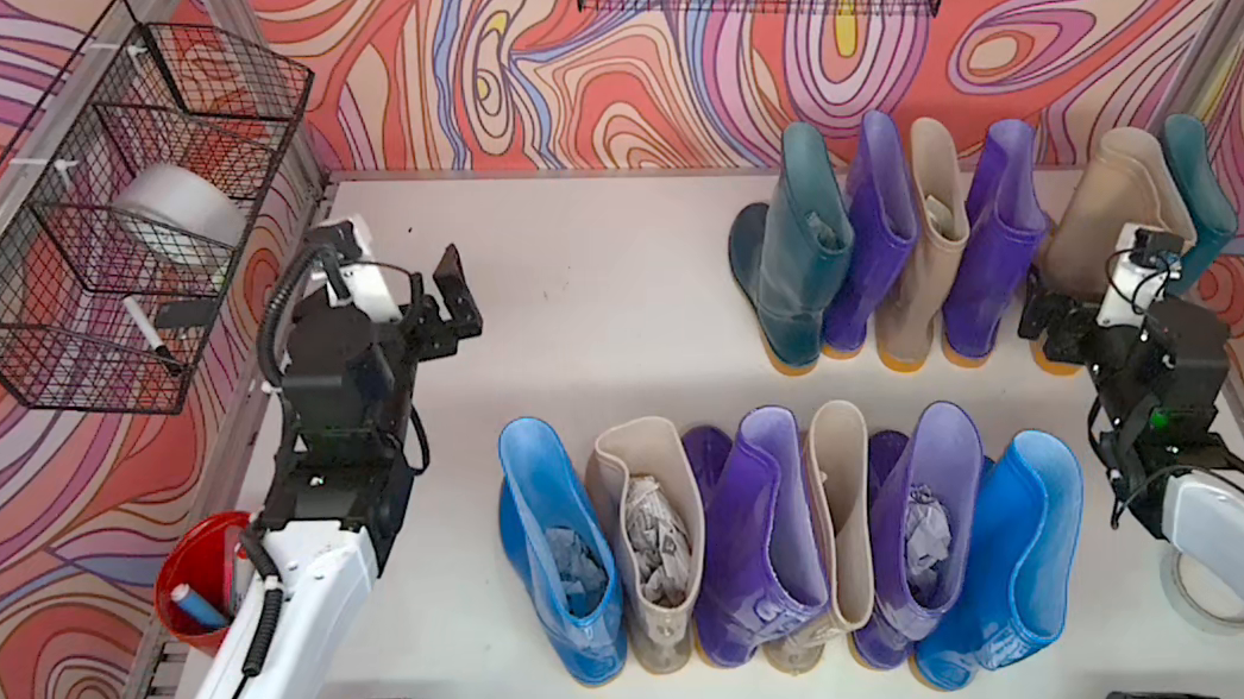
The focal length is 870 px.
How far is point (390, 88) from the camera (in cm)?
115.2
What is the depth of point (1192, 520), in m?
0.604
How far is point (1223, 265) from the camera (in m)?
1.100
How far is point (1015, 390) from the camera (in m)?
1.017
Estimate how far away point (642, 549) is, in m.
0.706
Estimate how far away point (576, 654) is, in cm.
76.2
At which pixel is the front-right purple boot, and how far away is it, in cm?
(923, 485), 75.4 cm
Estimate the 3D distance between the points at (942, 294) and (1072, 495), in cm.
28.0
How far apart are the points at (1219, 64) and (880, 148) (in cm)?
51.1
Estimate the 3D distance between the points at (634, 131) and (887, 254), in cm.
50.3
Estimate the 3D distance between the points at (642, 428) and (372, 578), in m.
0.216
